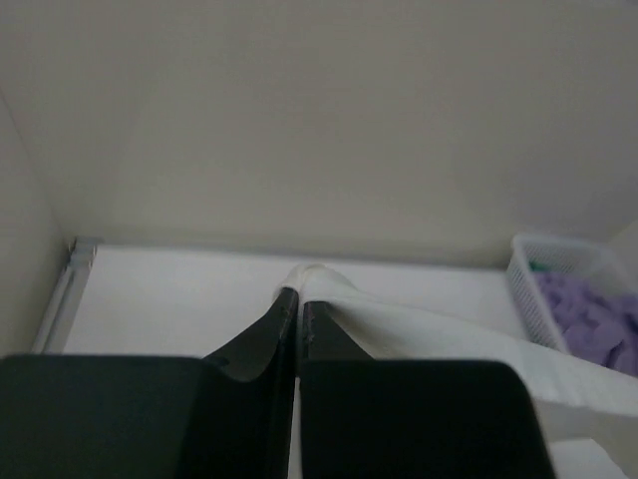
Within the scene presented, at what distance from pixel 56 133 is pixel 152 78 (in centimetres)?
18.2

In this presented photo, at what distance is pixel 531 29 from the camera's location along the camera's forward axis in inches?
19.75

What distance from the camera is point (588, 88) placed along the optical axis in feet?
1.90

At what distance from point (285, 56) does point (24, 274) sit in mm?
506

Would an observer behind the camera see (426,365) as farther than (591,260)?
No

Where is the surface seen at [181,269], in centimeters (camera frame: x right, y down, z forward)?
(-25.4, 4.9, 72.4)

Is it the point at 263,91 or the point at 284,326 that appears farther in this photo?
the point at 263,91

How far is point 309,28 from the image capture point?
18.86 inches

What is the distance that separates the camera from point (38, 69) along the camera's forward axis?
1.615ft

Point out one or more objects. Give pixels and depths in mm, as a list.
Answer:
- white lattice basket [528,270]: 816 mm
- purple shirt [588,314]: 760 mm

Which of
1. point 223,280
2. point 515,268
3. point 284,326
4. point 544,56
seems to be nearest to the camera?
point 284,326

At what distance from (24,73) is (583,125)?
0.82 m

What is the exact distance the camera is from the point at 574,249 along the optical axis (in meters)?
0.89

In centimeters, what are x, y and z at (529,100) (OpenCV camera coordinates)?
(31.9, -21.6, 58.7)

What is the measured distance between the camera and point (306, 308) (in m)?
0.11

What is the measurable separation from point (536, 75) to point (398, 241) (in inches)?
15.87

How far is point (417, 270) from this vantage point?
84.1 centimetres

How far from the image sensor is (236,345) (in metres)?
0.09
